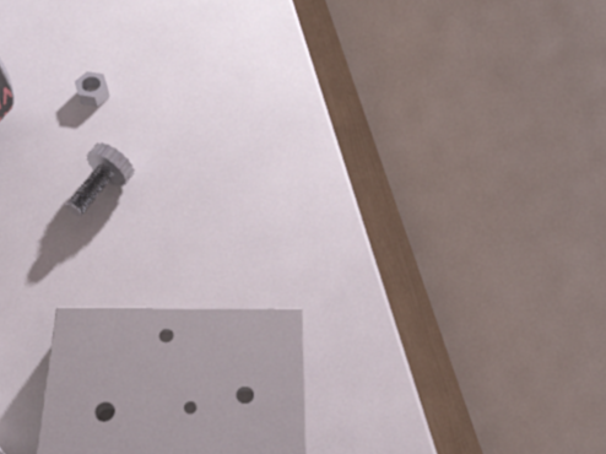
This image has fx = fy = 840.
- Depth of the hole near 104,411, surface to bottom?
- 0.9 cm
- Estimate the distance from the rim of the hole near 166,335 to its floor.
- 0.3 cm
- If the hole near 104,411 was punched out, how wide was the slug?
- 0.8 cm
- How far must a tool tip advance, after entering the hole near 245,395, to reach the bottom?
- 0.6 cm
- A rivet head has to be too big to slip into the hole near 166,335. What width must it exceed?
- 0.6 cm
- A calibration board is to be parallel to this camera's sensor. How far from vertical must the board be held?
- 60 deg
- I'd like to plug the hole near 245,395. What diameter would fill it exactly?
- 0.8 cm
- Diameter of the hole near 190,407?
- 0.5 cm
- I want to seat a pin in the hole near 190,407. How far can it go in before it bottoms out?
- 0.4 cm
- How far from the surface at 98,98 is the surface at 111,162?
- 5.6 cm
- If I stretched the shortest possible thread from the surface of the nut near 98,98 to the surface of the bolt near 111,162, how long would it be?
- 3.6 cm
